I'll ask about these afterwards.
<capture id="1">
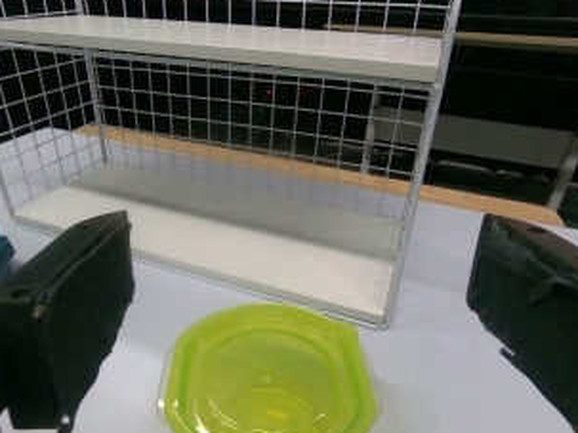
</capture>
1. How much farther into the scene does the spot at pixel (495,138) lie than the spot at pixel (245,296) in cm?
138.2
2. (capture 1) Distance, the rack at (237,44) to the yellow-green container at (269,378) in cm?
20.9
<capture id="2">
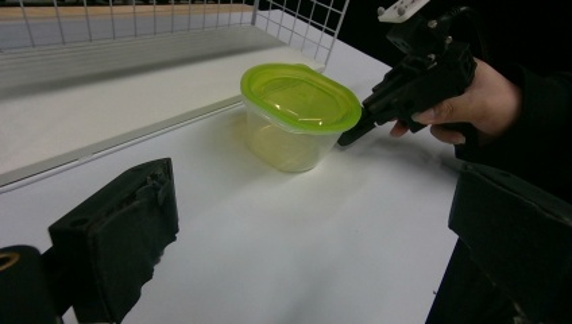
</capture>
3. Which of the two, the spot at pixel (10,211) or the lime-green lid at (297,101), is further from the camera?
lime-green lid at (297,101)
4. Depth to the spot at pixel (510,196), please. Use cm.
7.0
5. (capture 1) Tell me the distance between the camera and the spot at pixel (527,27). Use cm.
129.7
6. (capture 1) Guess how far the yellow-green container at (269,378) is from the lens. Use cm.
21.9
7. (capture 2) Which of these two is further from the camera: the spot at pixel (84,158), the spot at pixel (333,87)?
spot at pixel (333,87)
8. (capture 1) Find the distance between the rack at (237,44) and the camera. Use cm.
27.4
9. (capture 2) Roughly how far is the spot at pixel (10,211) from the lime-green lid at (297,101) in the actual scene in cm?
22.2
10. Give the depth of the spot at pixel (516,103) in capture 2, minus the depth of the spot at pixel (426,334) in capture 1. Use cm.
-6.1
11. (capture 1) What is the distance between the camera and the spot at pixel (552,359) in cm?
7.6
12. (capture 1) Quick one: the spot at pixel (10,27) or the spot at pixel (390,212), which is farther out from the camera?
spot at pixel (390,212)
